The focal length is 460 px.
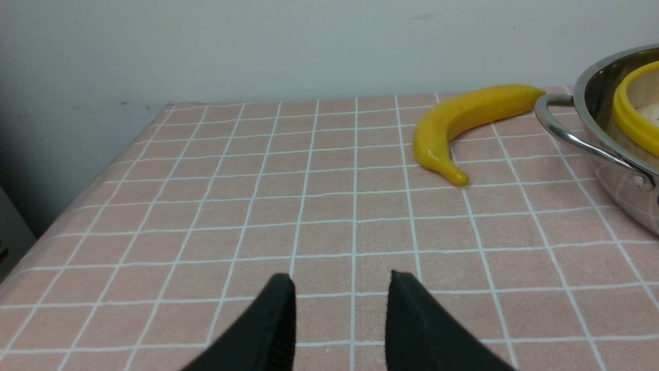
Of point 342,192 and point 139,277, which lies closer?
point 139,277

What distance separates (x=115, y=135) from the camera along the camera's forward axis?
0.583 meters

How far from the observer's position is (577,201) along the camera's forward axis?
0.343 meters

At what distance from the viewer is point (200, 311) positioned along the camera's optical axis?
0.287 metres

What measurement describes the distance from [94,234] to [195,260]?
0.305 feet

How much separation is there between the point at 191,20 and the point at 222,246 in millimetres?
275

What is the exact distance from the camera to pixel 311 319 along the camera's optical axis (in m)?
0.275

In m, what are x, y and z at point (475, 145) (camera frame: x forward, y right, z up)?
(0.417, 0.130, 0.041)

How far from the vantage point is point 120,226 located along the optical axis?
364 mm

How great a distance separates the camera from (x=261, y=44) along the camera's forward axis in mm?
499

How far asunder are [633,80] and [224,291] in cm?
33.1

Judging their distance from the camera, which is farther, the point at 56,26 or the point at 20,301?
the point at 56,26

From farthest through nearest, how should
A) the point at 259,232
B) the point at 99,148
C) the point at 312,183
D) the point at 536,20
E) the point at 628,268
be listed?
the point at 99,148 → the point at 536,20 → the point at 312,183 → the point at 259,232 → the point at 628,268

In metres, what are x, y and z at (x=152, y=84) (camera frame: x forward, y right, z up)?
(0.537, -0.205, 0.123)

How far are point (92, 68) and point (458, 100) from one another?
0.404m

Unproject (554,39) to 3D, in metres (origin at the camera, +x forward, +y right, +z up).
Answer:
(0.479, 0.229, 0.156)

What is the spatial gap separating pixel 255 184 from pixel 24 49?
0.338 m

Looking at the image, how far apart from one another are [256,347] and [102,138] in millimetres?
583

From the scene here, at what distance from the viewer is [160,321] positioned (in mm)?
284

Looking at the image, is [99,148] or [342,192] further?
[99,148]

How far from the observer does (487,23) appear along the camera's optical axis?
0.474m

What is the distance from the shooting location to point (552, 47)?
48.5 cm

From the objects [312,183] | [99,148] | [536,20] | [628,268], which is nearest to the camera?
[628,268]
